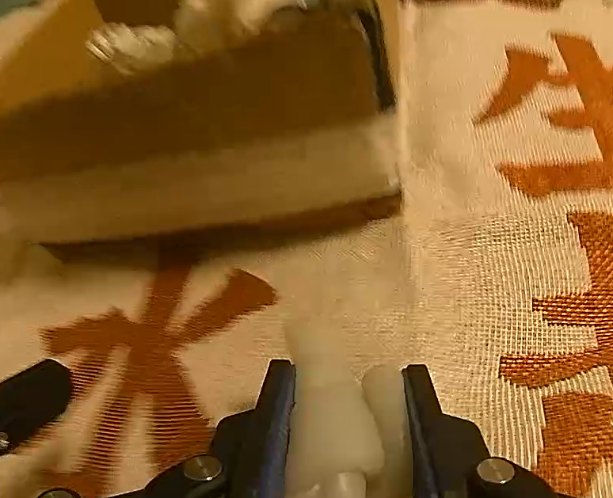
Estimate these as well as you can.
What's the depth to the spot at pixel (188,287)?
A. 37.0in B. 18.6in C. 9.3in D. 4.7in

C

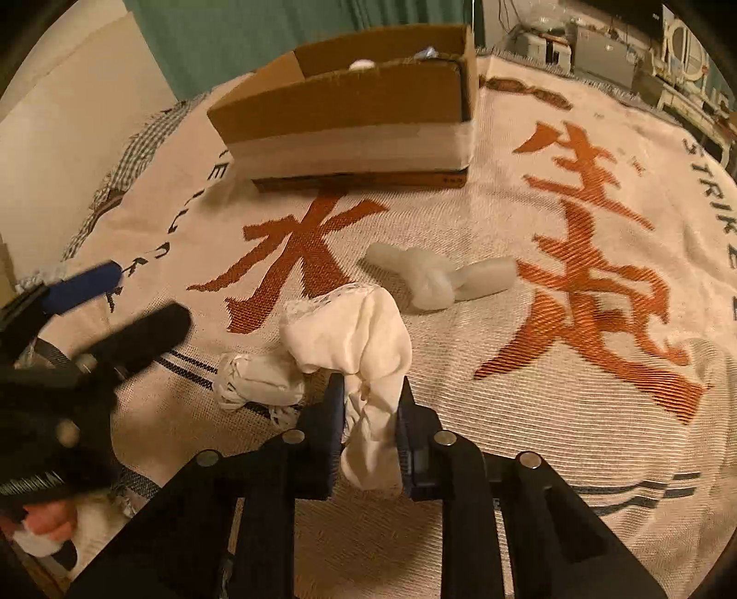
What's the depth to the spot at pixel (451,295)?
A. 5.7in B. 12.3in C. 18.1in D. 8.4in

A

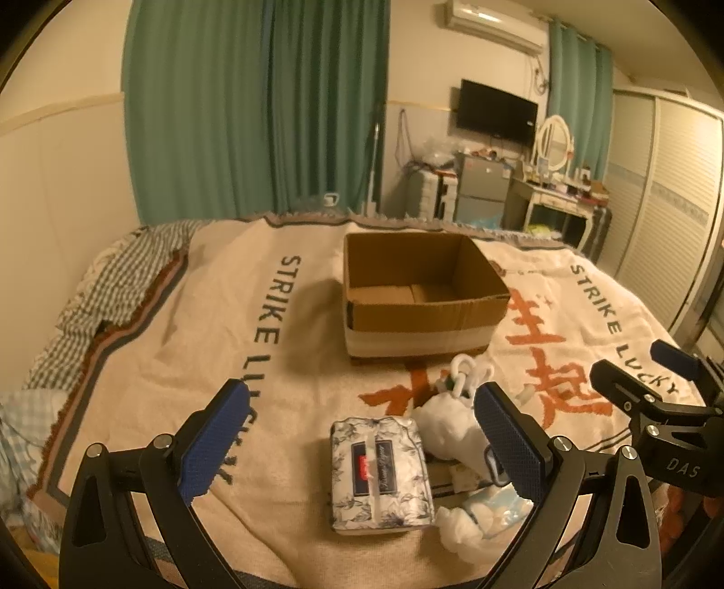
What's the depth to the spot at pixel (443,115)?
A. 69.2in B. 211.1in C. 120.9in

A

